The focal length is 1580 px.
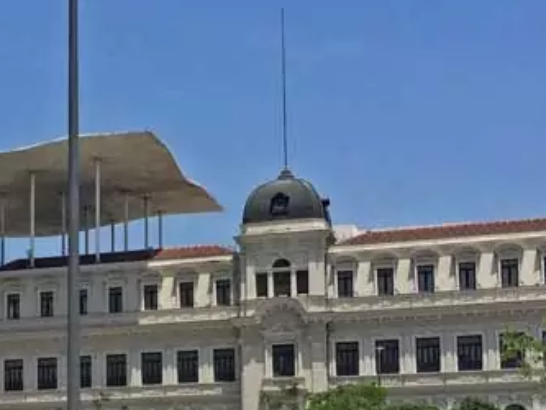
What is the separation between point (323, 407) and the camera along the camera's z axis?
7099cm

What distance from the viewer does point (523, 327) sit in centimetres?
8113

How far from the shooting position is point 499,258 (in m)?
82.2

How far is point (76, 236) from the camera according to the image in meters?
18.3

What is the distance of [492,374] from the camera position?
81.1 metres

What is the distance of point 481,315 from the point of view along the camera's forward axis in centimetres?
8177
